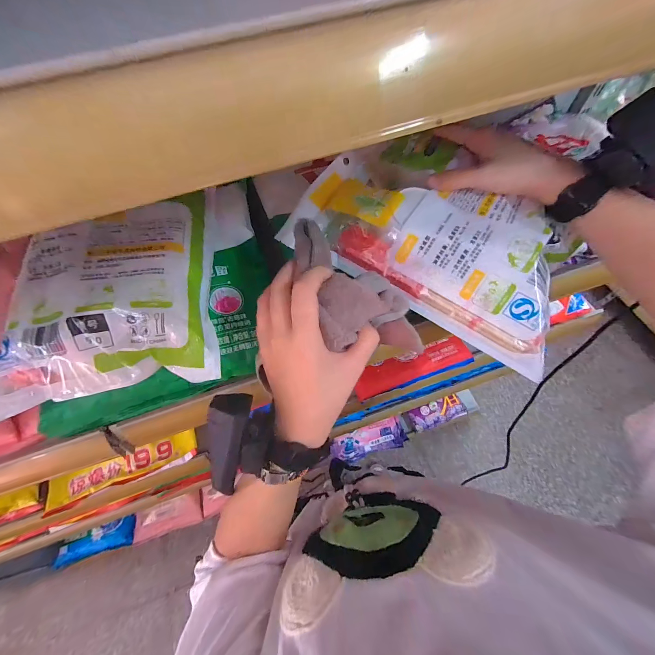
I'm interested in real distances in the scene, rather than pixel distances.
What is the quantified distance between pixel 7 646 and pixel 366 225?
1.979 meters

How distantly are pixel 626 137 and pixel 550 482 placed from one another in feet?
5.099

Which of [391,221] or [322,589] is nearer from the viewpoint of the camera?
[322,589]

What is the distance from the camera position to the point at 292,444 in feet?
0.741

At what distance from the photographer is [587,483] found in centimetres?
127.0

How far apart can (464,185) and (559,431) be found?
1567mm

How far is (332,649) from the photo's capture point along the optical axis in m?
0.182

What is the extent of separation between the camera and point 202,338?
0.846 ft

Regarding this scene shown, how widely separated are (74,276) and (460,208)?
1.186 feet

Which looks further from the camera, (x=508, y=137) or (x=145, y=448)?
(x=145, y=448)

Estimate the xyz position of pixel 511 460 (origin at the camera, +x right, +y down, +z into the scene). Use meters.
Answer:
(0.832, 0.601, 1.307)

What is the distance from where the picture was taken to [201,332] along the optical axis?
0.849 feet

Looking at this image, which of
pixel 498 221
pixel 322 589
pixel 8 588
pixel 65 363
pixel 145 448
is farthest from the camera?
pixel 8 588

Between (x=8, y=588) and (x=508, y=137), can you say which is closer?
(x=508, y=137)

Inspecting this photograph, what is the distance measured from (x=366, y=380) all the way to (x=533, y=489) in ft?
4.112

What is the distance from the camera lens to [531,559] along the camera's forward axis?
0.216 meters

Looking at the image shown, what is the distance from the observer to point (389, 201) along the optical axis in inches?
11.33

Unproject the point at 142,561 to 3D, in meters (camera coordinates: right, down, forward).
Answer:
(-0.742, 0.938, 1.161)

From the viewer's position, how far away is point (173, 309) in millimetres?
251

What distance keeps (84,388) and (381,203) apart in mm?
323

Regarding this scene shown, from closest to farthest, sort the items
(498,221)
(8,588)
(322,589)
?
1. (322,589)
2. (498,221)
3. (8,588)

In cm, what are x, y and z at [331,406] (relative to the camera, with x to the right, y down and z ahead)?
(0.3, 6.0, 22.0)

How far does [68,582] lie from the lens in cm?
119.2
